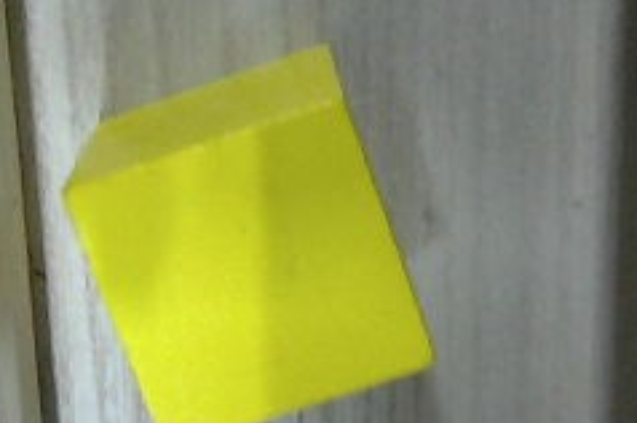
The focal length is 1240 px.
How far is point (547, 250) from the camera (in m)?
0.26
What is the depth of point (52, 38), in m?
0.24
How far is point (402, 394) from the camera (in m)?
0.26
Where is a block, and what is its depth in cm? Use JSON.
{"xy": [223, 202], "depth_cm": 20.2}
